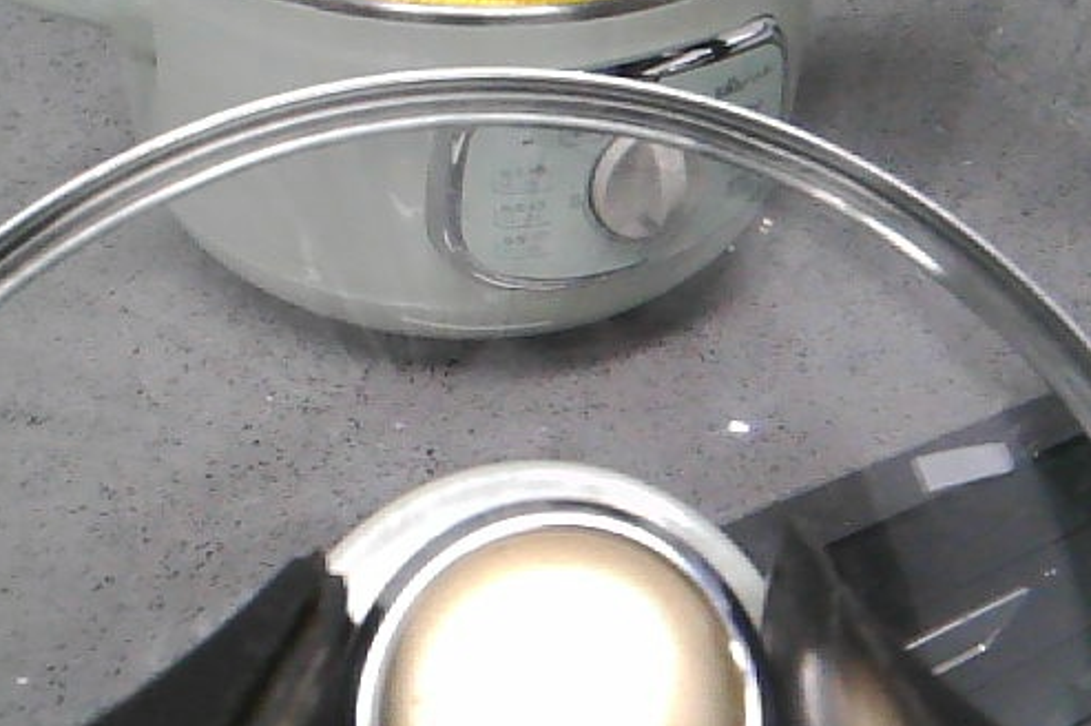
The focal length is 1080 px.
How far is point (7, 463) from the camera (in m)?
0.344
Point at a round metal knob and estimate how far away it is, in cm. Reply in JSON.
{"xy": [638, 175], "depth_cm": 31.4}
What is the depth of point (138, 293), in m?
0.399
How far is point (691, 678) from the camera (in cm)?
10.6
